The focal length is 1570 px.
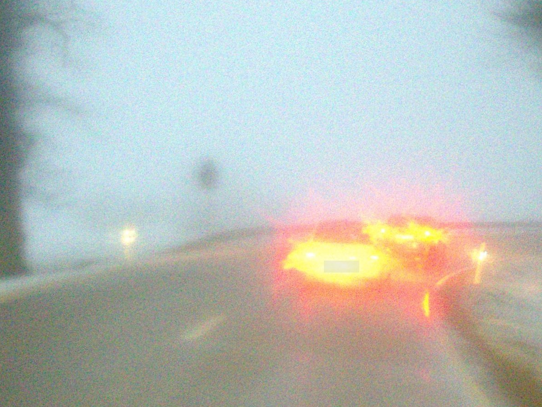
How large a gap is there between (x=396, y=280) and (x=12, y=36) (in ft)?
42.5

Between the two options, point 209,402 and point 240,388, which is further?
point 240,388

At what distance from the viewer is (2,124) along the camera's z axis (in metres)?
37.5

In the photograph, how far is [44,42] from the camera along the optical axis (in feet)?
125

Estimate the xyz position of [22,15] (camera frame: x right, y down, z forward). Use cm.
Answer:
(-597, -448, 3794)

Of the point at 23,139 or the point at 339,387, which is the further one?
the point at 23,139

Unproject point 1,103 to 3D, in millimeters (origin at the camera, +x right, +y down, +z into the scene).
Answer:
(-6382, -2344, 37441)

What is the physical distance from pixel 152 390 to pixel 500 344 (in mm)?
7262

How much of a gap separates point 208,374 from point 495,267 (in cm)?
2213

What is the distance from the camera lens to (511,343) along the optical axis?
1890 centimetres

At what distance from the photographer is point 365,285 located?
97.1 ft

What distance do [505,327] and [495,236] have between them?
14.2 m

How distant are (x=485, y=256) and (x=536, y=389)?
22102 mm

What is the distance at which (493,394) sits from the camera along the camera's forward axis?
45.2ft

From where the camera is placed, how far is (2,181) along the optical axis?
3731 centimetres

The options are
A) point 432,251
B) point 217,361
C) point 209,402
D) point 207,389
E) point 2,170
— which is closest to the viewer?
point 209,402

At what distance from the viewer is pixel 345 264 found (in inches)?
1166

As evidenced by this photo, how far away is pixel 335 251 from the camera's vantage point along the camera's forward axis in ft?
97.2

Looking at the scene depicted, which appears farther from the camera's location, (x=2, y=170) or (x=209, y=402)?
(x=2, y=170)

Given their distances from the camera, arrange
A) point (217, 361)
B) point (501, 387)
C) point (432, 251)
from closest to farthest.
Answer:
1. point (501, 387)
2. point (217, 361)
3. point (432, 251)

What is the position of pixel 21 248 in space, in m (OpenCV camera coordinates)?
(-5.89, 1.05, 37.23)

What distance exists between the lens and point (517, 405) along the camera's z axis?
13211 mm

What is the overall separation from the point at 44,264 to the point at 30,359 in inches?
857
